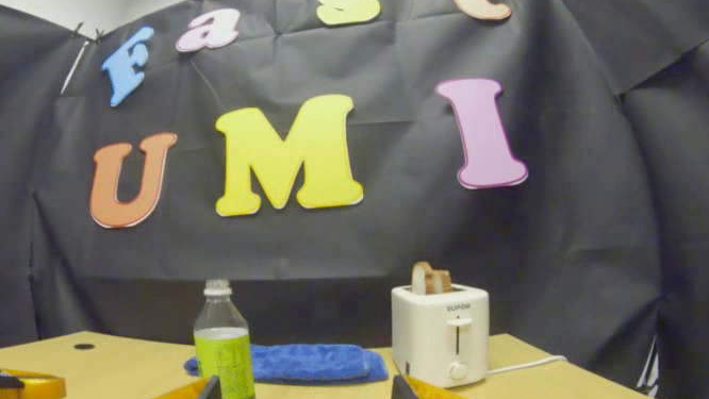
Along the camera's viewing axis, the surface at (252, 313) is 70cm out.
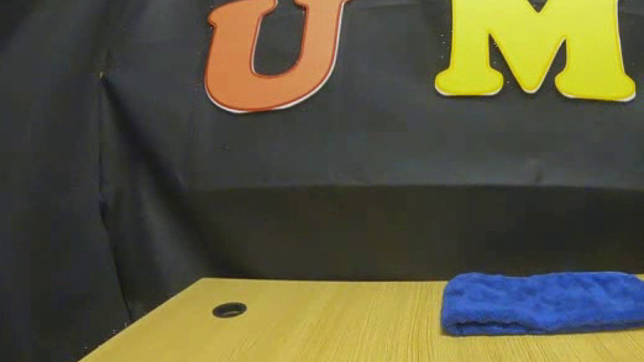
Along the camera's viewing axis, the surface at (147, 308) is 78cm out.
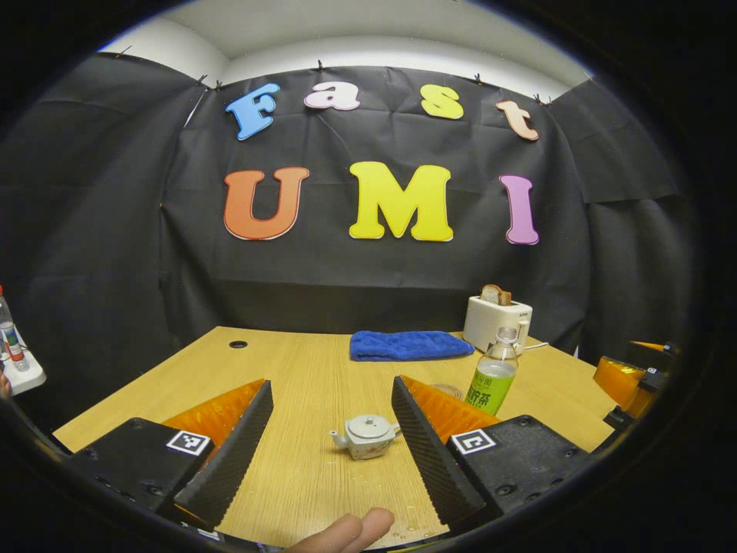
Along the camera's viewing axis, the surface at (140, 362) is 52cm out.
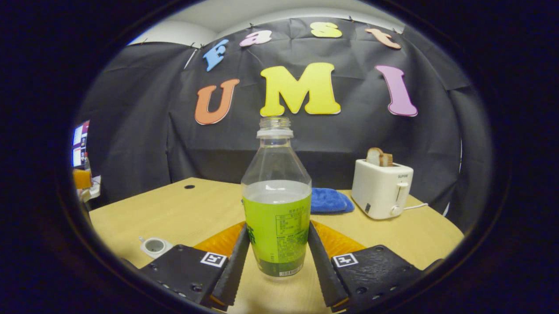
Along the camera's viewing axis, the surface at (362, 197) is 37cm out.
